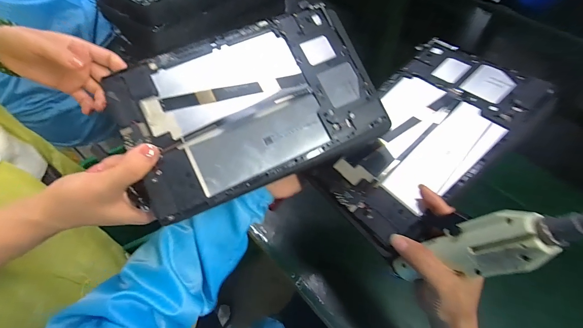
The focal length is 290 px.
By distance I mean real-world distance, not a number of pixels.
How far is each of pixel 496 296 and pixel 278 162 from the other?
0.477 metres

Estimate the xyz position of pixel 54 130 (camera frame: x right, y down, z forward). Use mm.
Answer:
(-718, -102, 869)

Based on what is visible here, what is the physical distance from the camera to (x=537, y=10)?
2.798 feet

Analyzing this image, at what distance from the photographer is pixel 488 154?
289mm

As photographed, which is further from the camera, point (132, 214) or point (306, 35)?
point (306, 35)

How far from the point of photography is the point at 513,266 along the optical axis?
209 mm

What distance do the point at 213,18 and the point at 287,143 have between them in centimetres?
25.2

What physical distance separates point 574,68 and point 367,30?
0.716 metres

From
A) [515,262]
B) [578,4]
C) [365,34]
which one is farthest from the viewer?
[365,34]

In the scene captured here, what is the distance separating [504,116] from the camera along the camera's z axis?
0.297m

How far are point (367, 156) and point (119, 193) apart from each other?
0.260 m

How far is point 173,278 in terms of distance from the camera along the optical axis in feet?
1.006

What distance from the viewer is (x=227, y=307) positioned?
1011 millimetres

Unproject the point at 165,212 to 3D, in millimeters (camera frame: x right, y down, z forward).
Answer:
(-108, 42, 246)

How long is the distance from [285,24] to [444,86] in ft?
0.664

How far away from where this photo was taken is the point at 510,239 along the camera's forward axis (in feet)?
0.670

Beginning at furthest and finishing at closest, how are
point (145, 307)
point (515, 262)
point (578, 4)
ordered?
point (578, 4)
point (145, 307)
point (515, 262)

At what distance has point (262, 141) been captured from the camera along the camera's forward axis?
10.92 inches

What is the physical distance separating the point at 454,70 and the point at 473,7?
0.797 m

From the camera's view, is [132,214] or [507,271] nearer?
[507,271]

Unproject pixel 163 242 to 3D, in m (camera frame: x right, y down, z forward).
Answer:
(-0.143, 0.088, 0.320)

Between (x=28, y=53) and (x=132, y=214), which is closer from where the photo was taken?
(x=132, y=214)

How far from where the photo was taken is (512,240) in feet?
0.668
